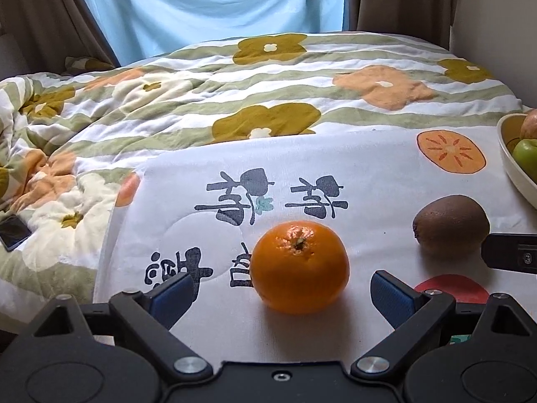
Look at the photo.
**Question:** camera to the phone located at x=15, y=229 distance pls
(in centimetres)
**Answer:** About 51.8 centimetres.

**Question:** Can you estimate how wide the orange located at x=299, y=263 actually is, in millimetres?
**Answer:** About 60 millimetres.

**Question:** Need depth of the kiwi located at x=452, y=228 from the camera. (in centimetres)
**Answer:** About 20.0 centimetres.

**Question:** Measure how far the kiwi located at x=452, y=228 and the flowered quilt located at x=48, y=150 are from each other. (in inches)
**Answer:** About 39.1 inches.

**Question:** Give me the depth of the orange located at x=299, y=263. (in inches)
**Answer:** About 6.7 inches.

